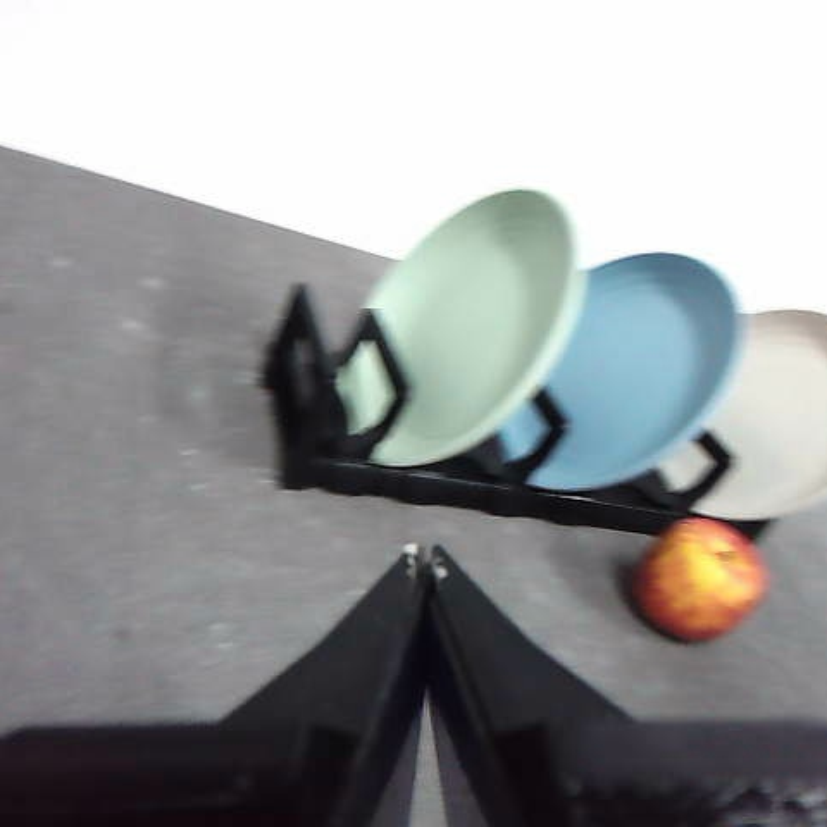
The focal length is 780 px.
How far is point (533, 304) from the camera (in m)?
0.48
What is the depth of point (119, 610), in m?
0.34
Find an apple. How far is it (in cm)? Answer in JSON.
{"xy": [700, 578], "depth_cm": 46.5}
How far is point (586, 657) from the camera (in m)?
0.45
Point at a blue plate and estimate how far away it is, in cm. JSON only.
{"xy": [640, 378], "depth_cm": 55.0}
